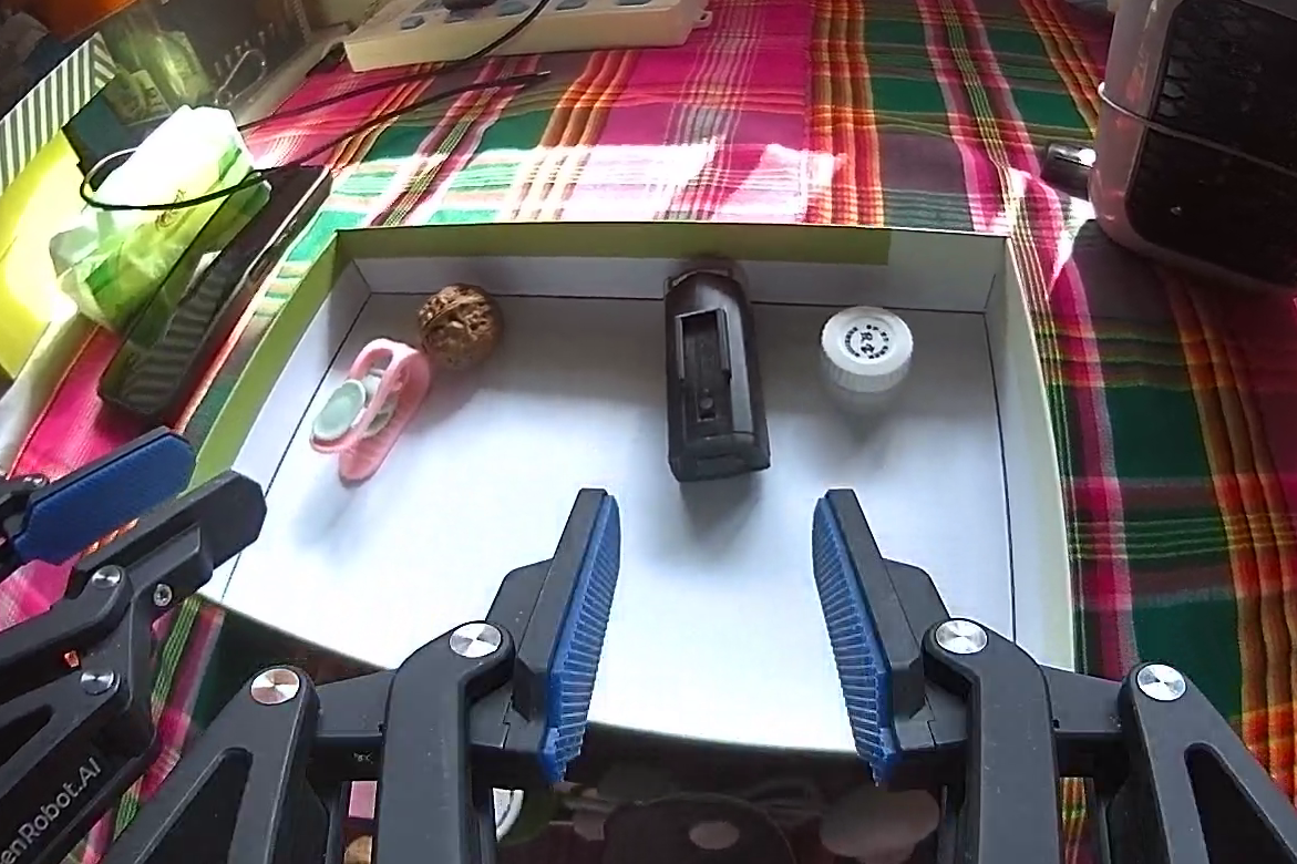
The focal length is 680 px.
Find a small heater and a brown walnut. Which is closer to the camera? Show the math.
Small heater: at (1258, 114), depth ~ 15.7 cm
Brown walnut: at (461, 324), depth ~ 21.0 cm
Depths: 15.7 < 21.0
Answer: small heater
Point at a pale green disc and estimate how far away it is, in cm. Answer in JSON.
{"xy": [338, 411], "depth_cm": 18.8}
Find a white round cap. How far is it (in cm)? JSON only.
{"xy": [867, 348], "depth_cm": 18.8}
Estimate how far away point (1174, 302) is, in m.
0.211
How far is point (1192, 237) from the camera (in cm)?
20.0
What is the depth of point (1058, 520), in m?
0.132
